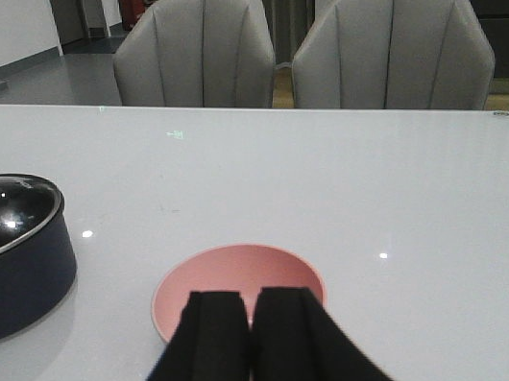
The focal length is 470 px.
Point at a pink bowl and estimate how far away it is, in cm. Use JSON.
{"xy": [245, 269], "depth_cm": 42.9}
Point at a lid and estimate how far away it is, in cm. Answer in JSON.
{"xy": [10, 206], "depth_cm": 46.1}
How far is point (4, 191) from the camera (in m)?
0.492
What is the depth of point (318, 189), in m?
0.630
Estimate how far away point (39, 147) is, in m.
0.839
